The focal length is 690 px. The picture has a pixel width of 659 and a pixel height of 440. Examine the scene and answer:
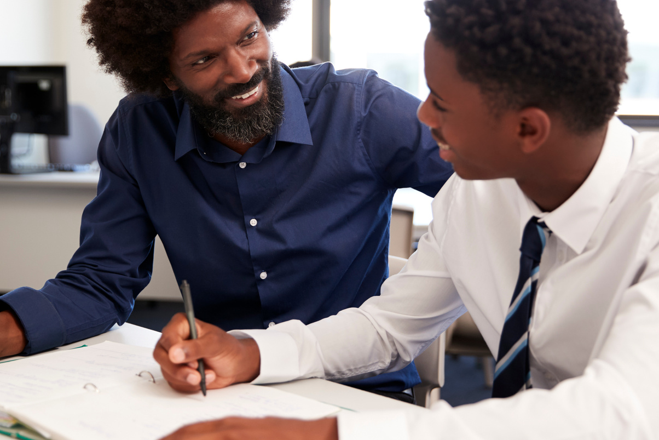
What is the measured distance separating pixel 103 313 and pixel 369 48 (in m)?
4.32

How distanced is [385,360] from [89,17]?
96 cm

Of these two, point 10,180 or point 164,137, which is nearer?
point 164,137

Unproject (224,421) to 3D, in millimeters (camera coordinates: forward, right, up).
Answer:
(734, -110, -212)

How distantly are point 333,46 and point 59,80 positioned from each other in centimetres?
223

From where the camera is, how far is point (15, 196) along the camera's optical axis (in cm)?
360

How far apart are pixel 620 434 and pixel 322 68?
1098 mm

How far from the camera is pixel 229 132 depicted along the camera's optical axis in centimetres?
138

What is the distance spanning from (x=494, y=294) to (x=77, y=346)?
0.71 m

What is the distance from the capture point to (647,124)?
16.0 feet

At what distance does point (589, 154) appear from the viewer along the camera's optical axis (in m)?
0.88

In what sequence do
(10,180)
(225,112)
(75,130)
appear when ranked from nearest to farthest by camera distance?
(225,112)
(10,180)
(75,130)

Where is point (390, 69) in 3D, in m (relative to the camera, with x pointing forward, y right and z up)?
(5.29, 0.47, 1.16)

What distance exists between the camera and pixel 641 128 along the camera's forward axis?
4.95 metres

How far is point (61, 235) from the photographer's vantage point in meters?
3.56

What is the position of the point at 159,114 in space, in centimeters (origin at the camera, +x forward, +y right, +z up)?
(146, -36, 22)

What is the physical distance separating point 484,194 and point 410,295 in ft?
0.68

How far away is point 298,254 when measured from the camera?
1.41m

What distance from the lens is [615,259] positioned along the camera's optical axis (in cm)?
86

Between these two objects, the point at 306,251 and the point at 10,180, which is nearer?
the point at 306,251

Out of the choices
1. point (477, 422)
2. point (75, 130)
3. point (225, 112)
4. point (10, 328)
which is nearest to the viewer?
point (477, 422)

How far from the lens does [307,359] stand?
1036 millimetres

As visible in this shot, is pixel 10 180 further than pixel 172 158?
Yes
